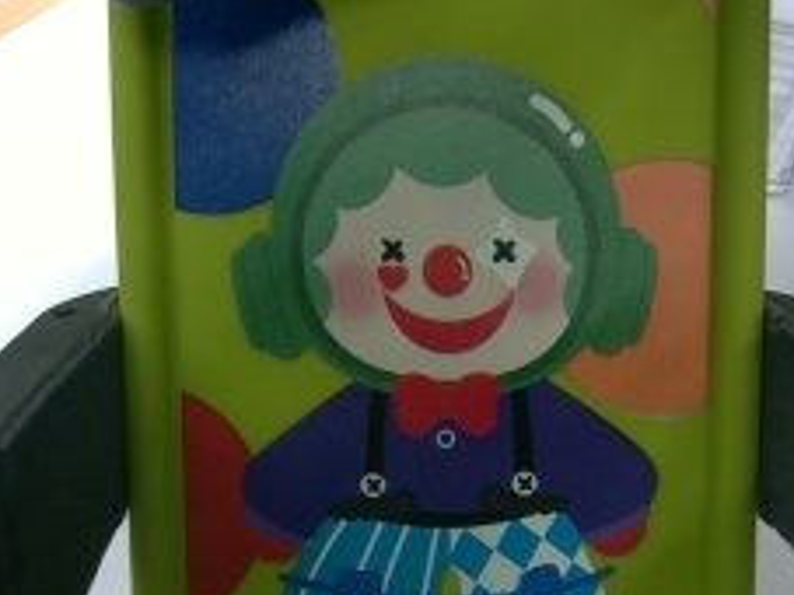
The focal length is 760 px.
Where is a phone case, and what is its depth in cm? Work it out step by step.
Location: (438, 113)
Edge pixels: (120, 276), (760, 276)
Size in the image = 760 - 120 = 640 px
True size: about 6.8 cm
Depth = focal length * true size / size in the image = 760 * 6.8 / 640 = 8.1 cm
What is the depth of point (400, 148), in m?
0.079
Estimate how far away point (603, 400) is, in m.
0.082
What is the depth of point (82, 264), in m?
0.266
